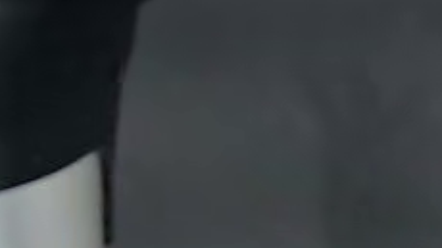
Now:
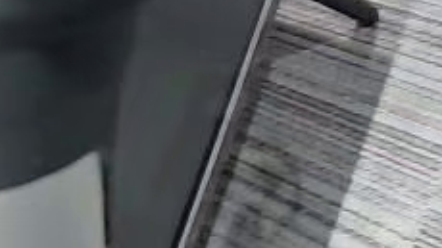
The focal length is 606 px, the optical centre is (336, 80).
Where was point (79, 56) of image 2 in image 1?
on the gripper
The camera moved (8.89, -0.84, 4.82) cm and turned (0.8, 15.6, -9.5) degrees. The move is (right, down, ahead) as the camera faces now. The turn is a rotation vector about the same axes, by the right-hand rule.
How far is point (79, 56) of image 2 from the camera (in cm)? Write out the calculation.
In image 1: it moves with the camera, so can't triangulate
Depth ≈ 6.7 cm
